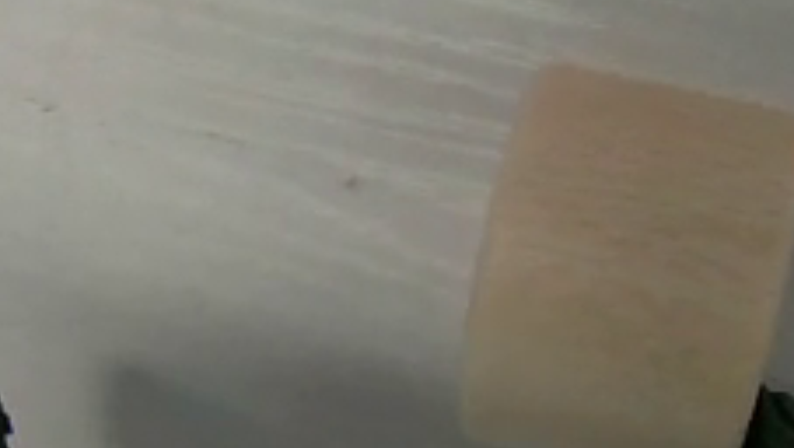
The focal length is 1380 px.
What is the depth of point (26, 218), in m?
0.168
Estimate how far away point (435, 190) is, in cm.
15.5
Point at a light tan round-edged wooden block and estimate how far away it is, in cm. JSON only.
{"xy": [641, 232], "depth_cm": 13.1}
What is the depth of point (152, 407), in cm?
17.2
